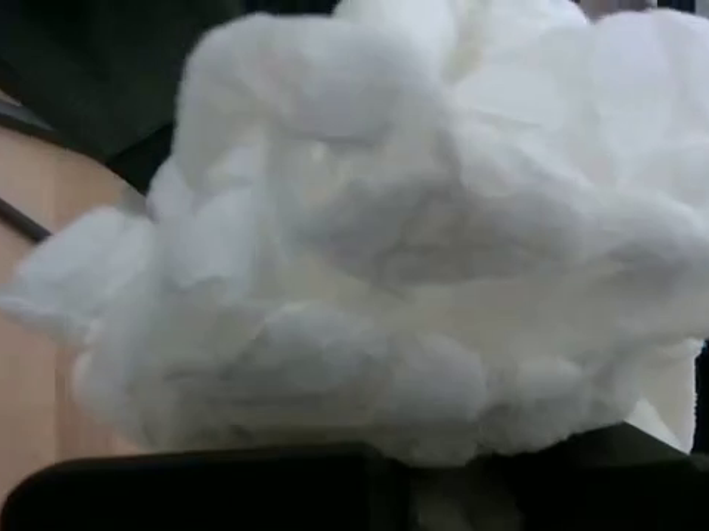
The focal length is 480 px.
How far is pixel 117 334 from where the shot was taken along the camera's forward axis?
0.071 metres

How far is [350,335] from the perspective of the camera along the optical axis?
0.061 m

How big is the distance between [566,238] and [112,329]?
2.63 inches

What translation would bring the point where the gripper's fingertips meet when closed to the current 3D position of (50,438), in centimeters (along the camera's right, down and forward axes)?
(-17.8, 7.0, 15.4)

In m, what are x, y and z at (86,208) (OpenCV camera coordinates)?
(-0.202, -0.043, 0.383)

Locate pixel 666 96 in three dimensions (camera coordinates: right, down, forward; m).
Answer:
(0.053, -0.029, 0.077)

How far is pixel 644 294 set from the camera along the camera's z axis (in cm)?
6.9

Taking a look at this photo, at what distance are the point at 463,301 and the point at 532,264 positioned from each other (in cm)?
1.2

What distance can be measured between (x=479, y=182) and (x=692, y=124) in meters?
0.043

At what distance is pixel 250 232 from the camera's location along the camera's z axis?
0.220ft

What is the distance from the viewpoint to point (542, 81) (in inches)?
3.03

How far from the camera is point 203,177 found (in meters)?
0.075

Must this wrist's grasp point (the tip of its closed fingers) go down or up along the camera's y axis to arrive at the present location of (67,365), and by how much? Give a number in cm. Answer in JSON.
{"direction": "down", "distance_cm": 3.8}

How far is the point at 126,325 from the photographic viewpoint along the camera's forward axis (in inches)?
2.77

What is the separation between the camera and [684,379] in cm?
7.6

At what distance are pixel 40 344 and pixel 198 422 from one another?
0.278 meters

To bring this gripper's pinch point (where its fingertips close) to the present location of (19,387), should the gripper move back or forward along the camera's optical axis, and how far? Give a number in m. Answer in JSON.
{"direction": "forward", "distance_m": 0.165}

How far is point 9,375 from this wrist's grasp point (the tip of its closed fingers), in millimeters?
268

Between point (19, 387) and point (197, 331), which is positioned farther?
point (19, 387)

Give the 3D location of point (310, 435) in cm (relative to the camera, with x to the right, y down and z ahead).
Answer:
(-0.6, 2.3, 6.6)

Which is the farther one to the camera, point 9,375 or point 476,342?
point 9,375

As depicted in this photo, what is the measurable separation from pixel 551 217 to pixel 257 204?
42 millimetres

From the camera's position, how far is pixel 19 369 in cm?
27.9

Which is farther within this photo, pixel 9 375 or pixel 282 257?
pixel 9 375
